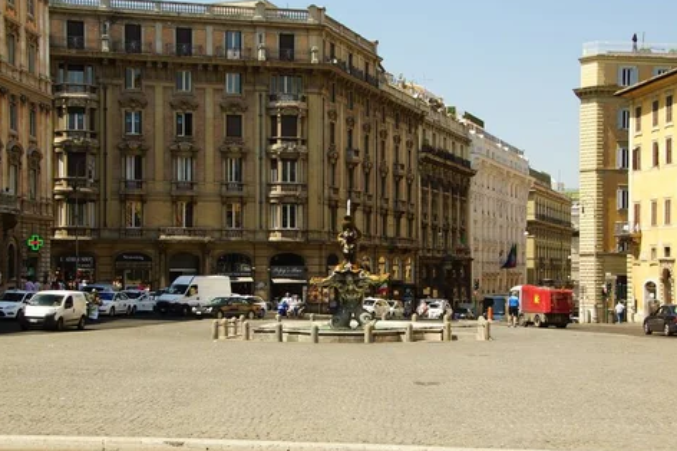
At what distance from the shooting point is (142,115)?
259 ft

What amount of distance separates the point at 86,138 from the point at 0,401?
63196 millimetres

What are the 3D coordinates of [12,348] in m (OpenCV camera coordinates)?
(-9.12, 3.43, 29.95)

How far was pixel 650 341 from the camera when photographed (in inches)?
1564

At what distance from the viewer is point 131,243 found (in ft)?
257

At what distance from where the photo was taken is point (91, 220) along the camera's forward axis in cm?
7826

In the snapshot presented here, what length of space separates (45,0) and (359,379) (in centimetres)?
5456

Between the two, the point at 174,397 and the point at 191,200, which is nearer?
the point at 174,397

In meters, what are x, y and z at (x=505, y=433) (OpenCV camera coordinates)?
(2.15, 2.67, 13.70)

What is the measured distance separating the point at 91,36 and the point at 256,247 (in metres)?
19.4

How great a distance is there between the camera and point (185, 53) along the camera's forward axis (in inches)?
3108

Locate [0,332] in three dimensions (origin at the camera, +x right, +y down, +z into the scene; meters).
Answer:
(-12.49, 3.95, 39.63)

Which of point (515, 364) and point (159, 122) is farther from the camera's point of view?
point (159, 122)

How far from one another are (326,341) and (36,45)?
3852 centimetres

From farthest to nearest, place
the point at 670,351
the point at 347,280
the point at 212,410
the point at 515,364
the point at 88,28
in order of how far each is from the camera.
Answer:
1. the point at 88,28
2. the point at 347,280
3. the point at 670,351
4. the point at 515,364
5. the point at 212,410

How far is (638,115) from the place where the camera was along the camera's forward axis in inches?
2919

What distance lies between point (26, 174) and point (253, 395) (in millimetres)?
50549

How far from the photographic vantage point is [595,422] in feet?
48.1

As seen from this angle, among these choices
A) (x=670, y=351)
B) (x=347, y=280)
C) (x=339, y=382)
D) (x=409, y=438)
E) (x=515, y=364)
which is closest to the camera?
(x=409, y=438)

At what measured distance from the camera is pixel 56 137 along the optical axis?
77.9 metres

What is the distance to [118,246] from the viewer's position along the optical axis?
257 ft

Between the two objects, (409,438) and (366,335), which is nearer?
(409,438)

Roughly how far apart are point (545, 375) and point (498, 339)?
1760 centimetres
